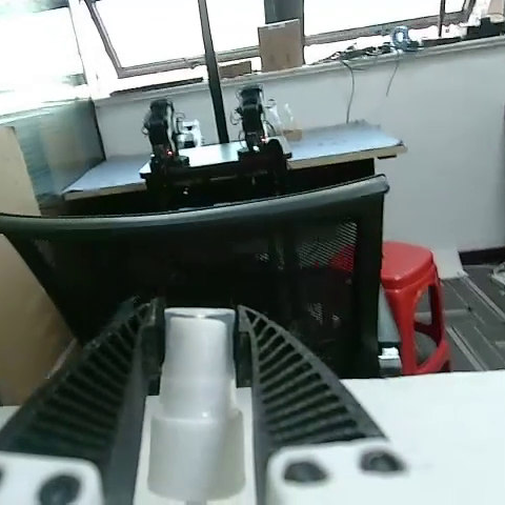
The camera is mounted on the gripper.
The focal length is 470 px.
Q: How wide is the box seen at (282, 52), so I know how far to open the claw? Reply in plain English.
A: Side to side, the width of the box seen at (282, 52) is about 17.5 centimeters.
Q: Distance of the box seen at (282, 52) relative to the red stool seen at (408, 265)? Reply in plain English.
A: Measured in 3D, the distance from the red stool seen at (408, 265) to the box seen at (282, 52) is 112.5 centimeters.
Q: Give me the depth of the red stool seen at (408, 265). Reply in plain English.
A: The red stool seen at (408, 265) is at a depth of 147.1 centimeters.
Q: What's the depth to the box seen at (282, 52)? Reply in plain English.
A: From the lens, the box seen at (282, 52) is about 205.4 centimeters away.
